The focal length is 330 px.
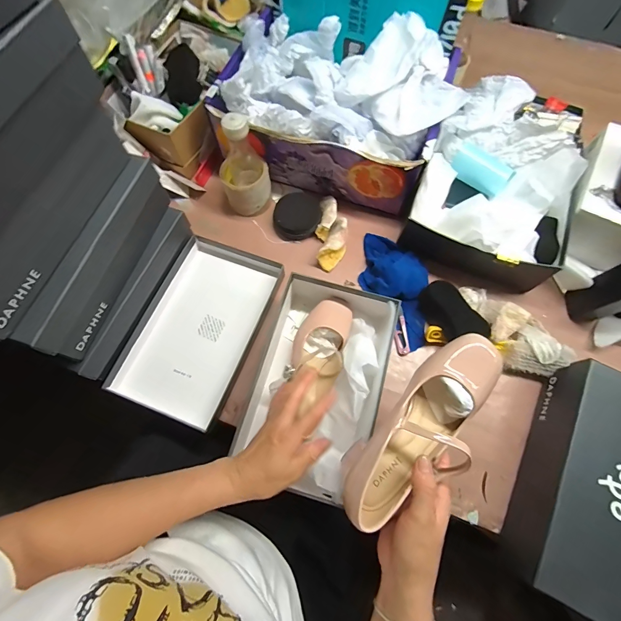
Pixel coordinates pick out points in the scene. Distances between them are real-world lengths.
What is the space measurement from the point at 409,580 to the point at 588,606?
244 millimetres

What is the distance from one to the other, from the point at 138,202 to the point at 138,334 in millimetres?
213

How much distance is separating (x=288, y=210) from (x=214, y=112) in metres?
0.207

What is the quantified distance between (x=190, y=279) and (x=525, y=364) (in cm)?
60.4

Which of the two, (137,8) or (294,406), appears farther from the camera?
(137,8)

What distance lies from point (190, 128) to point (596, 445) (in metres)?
0.819

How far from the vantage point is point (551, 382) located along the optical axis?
0.523 meters

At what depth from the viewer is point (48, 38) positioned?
32.0 cm

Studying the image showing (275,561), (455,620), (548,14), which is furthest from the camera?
(548,14)

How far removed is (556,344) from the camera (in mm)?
523

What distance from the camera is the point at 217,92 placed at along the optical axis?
1.963ft

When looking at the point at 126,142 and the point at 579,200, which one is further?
the point at 126,142

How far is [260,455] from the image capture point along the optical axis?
38.2 centimetres

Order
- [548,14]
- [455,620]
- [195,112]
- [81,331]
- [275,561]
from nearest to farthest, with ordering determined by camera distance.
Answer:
[275,561] < [81,331] < [195,112] < [455,620] < [548,14]

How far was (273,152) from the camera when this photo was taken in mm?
632

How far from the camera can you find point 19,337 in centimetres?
38.9

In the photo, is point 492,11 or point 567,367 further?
point 492,11

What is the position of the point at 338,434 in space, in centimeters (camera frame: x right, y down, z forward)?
(3.9, 17.5, 46.9)

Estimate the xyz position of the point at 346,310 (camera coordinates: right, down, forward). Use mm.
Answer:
(60, 0, 559)

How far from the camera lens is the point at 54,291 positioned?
1.357 ft

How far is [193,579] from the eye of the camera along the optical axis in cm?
30.4

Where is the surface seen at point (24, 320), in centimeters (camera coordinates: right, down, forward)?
(-34.1, 1.2, 39.5)

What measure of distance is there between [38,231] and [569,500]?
700 millimetres
